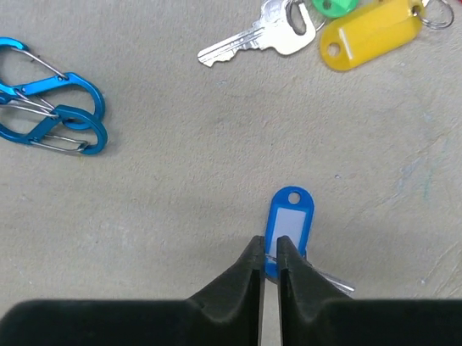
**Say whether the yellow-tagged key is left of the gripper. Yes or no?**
No.

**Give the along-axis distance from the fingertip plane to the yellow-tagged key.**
7.3 cm.

